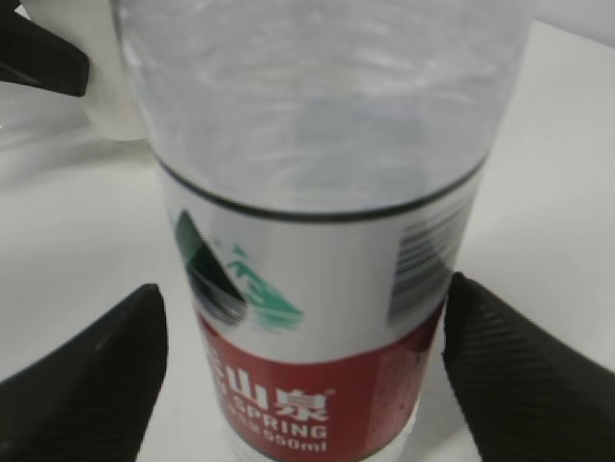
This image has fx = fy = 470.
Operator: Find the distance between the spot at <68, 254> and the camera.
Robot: Looks like 236mm.
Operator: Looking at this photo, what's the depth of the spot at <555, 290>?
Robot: Roughly 216mm.
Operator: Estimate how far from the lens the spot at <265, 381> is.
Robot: Approximately 101mm.
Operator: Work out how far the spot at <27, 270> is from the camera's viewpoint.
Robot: 229mm or so.
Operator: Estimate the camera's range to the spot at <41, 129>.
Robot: 323mm or so.
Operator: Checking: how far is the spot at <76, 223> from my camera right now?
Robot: Maybe 252mm.
